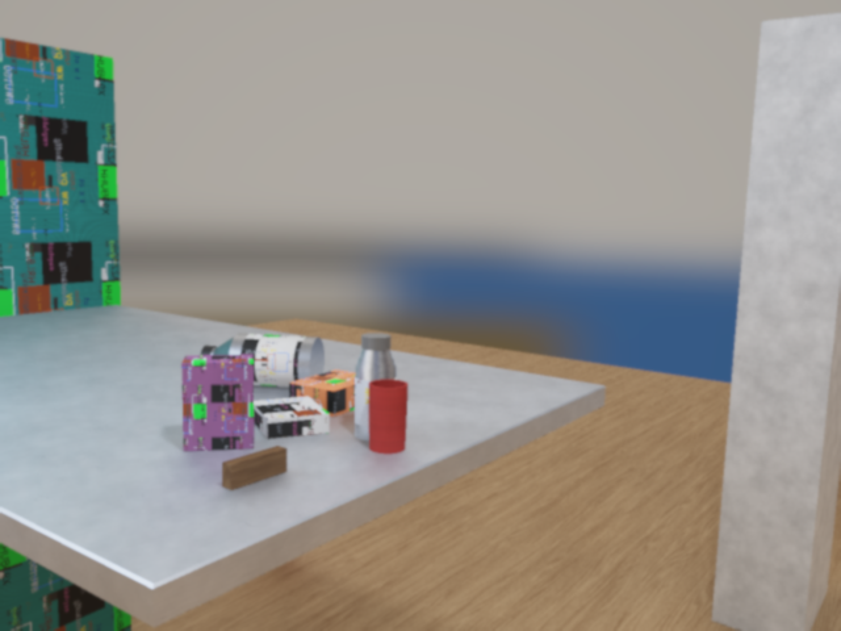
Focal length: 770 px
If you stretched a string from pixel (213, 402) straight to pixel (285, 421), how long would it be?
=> 82 mm
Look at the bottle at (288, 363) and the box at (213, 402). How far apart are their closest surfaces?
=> 188 mm
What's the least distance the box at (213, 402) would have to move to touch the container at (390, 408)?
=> 111 mm
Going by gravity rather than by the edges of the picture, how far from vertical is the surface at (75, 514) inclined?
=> 90 degrees
